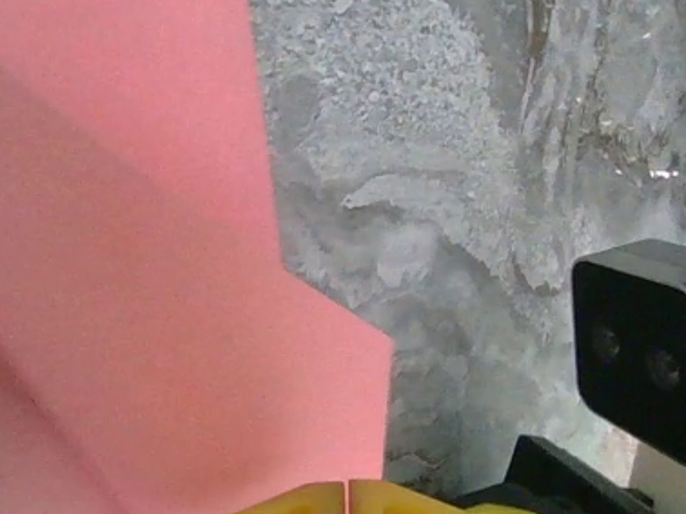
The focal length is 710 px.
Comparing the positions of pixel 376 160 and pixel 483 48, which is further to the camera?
pixel 483 48

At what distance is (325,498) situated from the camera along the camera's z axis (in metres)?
0.083

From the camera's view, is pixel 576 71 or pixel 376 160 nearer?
pixel 376 160

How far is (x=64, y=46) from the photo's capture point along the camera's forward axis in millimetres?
96

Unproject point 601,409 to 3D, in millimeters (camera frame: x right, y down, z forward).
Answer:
(64, 38, 178)

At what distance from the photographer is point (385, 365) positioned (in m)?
0.169

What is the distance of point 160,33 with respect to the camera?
0.356 ft

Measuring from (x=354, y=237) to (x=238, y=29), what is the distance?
51 mm

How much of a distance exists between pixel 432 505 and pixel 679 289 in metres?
0.090

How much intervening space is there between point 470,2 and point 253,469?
12.2 centimetres

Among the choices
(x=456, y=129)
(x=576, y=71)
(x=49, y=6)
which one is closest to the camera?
(x=49, y=6)

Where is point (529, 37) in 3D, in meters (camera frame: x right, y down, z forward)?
(0.053, -0.062, 0.202)

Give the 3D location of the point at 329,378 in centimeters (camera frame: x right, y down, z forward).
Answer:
(-0.3, 2.6, 15.2)

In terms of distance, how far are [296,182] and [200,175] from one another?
25mm

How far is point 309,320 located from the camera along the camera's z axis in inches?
5.71

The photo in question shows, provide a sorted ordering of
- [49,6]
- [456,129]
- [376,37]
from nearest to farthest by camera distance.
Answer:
[49,6], [376,37], [456,129]

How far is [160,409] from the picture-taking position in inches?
4.53

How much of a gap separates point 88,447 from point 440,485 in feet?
0.388

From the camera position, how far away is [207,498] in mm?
125

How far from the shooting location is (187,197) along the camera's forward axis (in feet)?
0.379

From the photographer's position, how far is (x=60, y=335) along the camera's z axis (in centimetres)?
9.9

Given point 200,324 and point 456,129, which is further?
point 456,129

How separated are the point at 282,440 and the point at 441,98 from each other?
0.290ft
